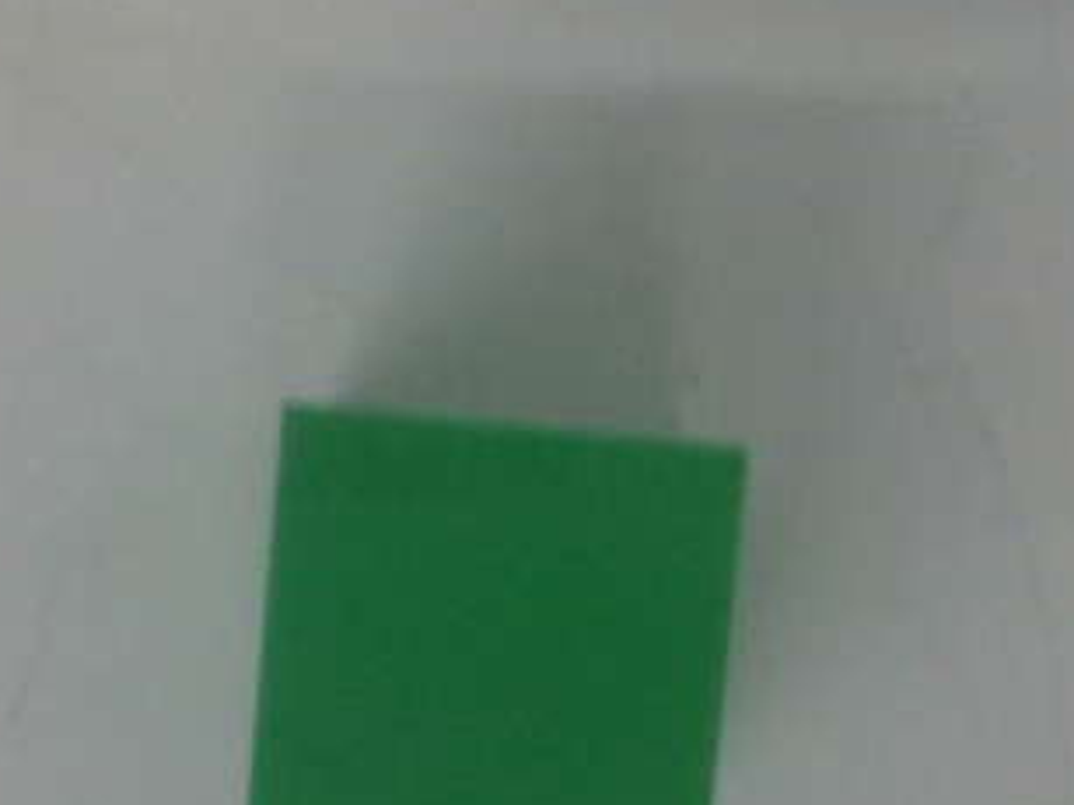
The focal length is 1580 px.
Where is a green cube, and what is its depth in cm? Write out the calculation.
Position in the image: (502, 659)
Opposite edges: (261, 635), (724, 681)
Span in pixels = √((724 - 261)² + (681 - 635)²) = 465 px
Physical span ≈ 5.1 cm
Depth = focal length · physical span / span in pixels = 1580 · 5.1 / 465 = 17.3 cm
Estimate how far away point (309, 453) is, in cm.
17.0
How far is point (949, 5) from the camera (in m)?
0.213
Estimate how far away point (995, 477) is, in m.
0.215
